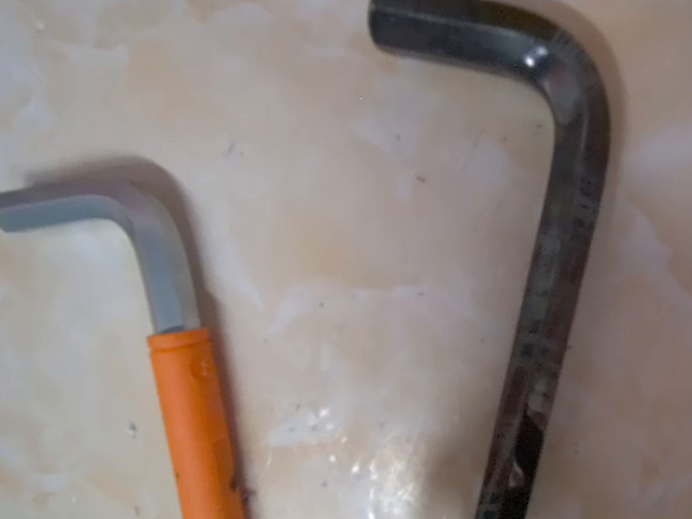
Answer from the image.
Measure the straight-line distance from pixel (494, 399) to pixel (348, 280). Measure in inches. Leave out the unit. 1.5
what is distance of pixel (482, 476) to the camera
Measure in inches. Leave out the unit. 4.2
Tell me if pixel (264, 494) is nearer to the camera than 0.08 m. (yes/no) No.
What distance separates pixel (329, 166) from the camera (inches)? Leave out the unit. 4.7
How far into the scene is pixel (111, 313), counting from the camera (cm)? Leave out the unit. 14.1
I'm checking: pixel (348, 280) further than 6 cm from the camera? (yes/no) Yes.
